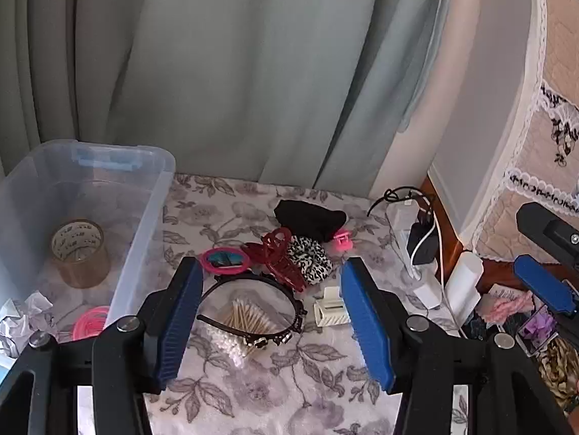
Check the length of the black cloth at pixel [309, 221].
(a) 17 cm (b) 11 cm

(b) 11 cm

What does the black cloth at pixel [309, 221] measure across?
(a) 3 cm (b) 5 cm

(b) 5 cm

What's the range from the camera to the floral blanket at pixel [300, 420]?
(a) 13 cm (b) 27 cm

(b) 27 cm

